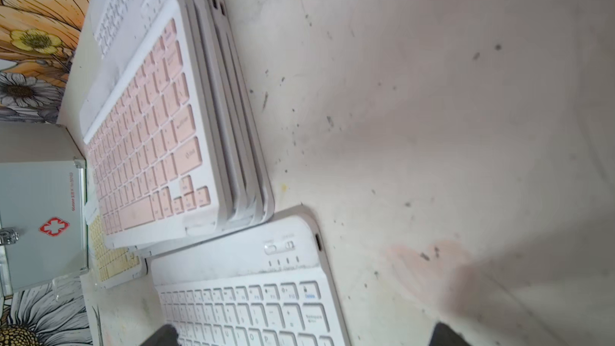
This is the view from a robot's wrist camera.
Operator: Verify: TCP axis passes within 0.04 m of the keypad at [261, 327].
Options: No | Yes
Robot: No
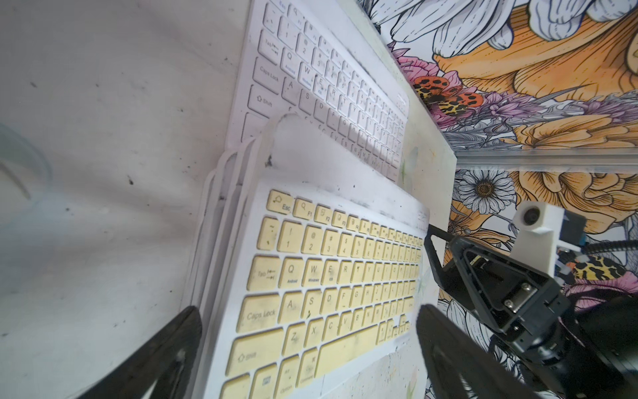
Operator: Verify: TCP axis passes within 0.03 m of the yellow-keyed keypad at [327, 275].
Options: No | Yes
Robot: Yes
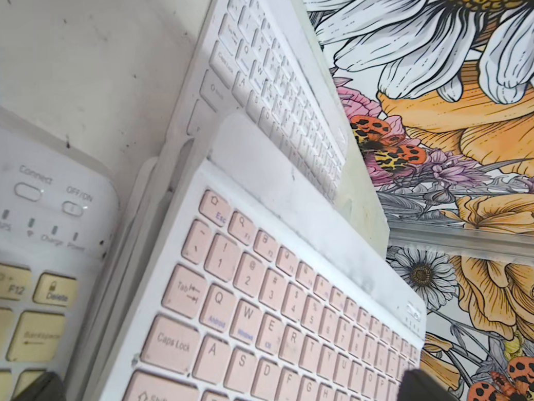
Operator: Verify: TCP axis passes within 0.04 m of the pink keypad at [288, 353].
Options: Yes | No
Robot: No
